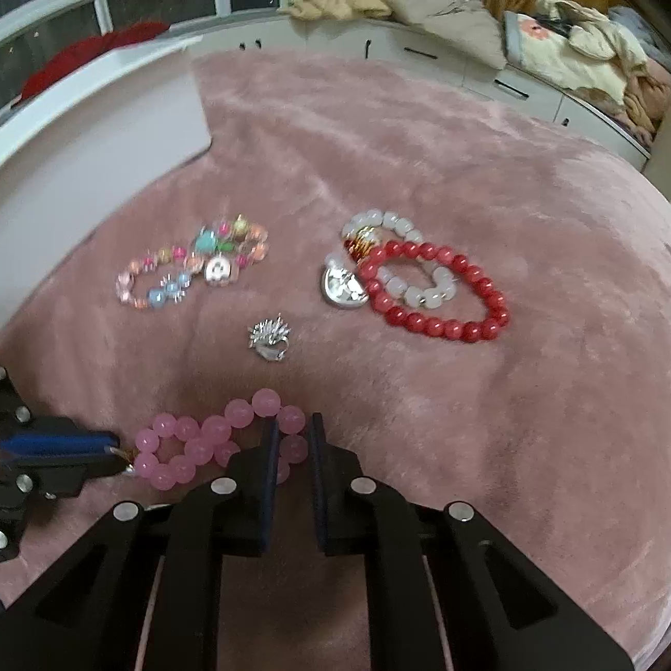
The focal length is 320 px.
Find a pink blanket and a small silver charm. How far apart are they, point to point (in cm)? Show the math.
Pink blanket: pixel (445, 159), depth ≈ 18.3 cm
Small silver charm: pixel (267, 336), depth ≈ 14.3 cm
Offset across the image ≈ 17.8 cm
Depth offset = 18.3 − 14.3 = 4.0 cm
Total distance = √(offset across the image² + depth offset²) = √(17.8² + 4.0²) = 18.2 cm
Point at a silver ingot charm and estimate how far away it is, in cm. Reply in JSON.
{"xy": [341, 287], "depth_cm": 15.3}
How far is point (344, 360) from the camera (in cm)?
13.7
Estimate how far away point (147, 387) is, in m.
0.137
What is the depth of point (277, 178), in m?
0.186
